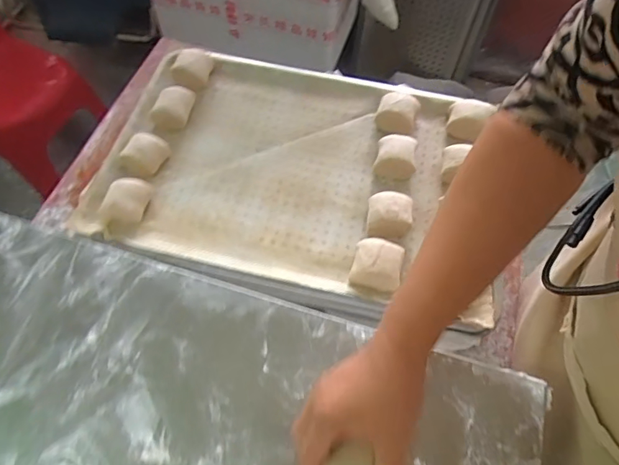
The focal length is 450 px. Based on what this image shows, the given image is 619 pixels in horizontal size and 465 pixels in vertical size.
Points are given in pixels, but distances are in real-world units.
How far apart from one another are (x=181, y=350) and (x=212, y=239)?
0.186 meters

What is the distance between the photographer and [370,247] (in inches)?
22.94

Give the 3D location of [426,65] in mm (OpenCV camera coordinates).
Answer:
(406, -578, 1547)

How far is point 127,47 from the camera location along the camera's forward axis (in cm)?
155.8

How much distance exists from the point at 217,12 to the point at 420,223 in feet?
3.328

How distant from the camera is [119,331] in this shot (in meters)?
0.494

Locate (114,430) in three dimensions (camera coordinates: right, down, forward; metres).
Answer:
(-0.194, 0.197, 0.444)

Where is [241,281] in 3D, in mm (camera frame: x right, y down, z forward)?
(-89, 64, 584)

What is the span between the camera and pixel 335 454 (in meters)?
0.355

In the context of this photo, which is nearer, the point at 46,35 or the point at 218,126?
the point at 218,126

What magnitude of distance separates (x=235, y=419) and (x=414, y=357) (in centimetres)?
20.9

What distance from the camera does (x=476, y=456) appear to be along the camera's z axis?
0.440m

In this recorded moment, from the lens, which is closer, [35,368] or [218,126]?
[35,368]

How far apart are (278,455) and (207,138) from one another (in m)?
0.483

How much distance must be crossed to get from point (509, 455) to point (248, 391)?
0.267m

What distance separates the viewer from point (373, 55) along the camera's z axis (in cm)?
148.9

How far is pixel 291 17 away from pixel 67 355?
107.6 centimetres

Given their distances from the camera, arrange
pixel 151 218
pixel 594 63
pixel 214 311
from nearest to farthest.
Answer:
pixel 594 63 < pixel 214 311 < pixel 151 218

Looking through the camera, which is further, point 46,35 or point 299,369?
point 46,35

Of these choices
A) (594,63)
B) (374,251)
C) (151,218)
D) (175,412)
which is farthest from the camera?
(151,218)

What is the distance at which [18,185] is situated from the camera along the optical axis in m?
1.496

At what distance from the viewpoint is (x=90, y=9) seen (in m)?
1.428

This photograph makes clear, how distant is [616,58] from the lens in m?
0.256
